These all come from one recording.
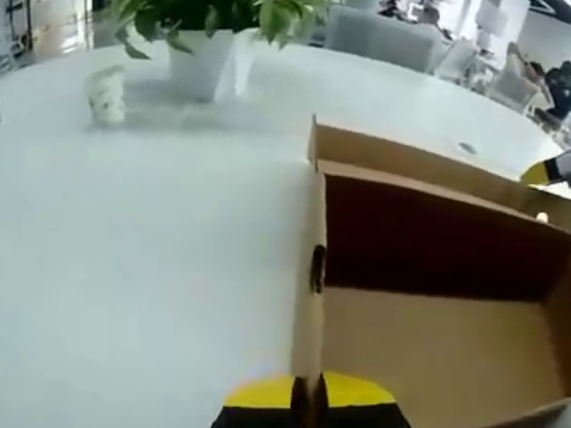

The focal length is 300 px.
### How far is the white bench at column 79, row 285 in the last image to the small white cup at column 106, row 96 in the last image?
301 millimetres

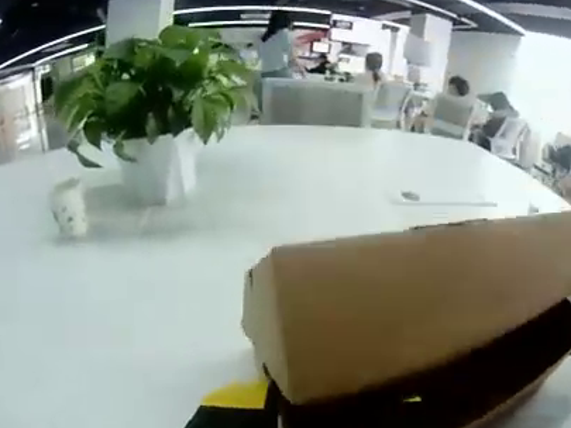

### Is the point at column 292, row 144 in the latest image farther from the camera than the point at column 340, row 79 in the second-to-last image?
yes

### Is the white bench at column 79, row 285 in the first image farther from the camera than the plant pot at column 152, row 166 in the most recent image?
no

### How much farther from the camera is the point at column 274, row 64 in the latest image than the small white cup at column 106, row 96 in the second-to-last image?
2125 millimetres

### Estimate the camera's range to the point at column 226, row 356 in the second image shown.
250 millimetres

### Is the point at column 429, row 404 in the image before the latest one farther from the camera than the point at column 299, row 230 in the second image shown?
no

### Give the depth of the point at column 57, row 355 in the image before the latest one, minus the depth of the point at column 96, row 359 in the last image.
-70 millimetres

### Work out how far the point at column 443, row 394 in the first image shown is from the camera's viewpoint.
158 millimetres

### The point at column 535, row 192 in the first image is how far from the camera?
288 millimetres

